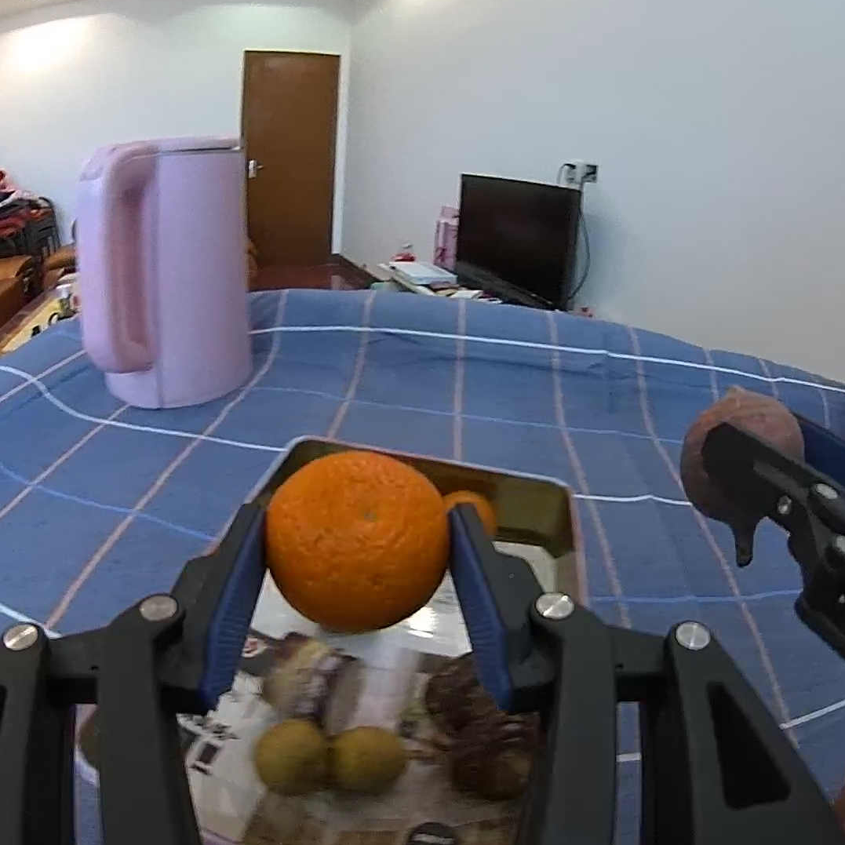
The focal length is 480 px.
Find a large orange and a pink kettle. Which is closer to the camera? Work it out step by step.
Large orange: at (355, 524), depth ≈ 10.1 cm
Pink kettle: at (163, 269), depth ≈ 32.1 cm
Depths: 10.1 < 32.1
Answer: large orange
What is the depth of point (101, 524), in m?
0.234
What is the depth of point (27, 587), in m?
0.185
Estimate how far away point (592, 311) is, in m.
1.585
